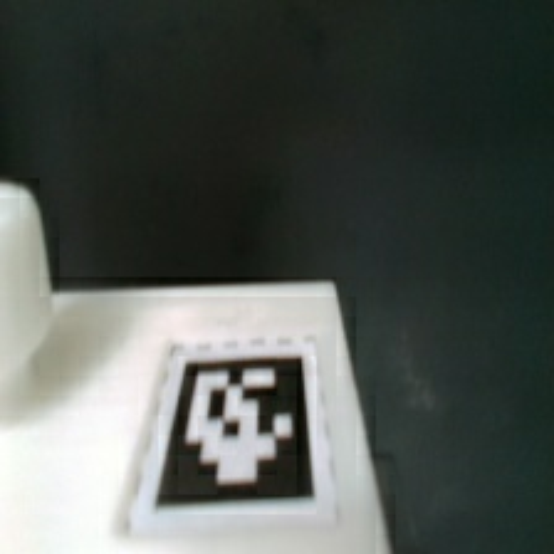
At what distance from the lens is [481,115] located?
0.414 ft

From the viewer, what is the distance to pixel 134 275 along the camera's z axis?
0.445 ft

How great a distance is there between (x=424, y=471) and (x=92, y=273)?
130 mm

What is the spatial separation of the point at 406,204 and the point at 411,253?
10mm

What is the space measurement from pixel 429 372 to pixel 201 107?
0.318ft

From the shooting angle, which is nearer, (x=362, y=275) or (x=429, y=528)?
(x=362, y=275)

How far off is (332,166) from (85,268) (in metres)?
0.087

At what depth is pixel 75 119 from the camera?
0.125m

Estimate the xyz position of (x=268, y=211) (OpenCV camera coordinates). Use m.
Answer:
(-0.004, -0.012, 0.132)

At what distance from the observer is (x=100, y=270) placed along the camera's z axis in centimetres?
13.5

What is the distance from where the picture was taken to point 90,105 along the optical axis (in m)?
0.124

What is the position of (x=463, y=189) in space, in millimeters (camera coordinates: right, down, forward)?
(61, -16, 131)

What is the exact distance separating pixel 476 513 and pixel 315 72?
0.390 ft

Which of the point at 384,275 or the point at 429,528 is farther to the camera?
the point at 429,528

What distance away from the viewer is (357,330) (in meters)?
0.141

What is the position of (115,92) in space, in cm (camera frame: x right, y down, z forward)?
(-5.2, -3.2, 12.3)

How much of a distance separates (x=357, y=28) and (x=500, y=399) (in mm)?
95

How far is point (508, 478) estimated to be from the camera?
0.510 ft

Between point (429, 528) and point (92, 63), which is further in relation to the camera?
point (429, 528)

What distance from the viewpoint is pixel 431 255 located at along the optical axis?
0.136 metres

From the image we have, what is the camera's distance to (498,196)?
0.132 metres
